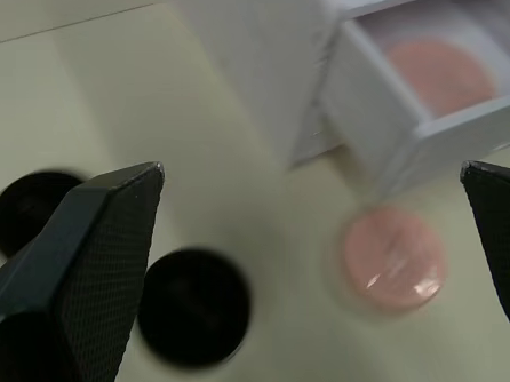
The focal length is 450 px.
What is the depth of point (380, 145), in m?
0.18
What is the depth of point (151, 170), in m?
0.09
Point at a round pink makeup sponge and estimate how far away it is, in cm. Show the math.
Location: (395, 265)
Endpoints: (355, 221), (432, 297)
Span in pixels = √((432 - 355)² + (297 - 221)²) = 108 px
True span ≈ 5.4 cm
Distance from the camera = focal length · true span / span in pixels = 450 · 5.4 / 108 = 22.5 cm
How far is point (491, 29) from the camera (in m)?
0.25
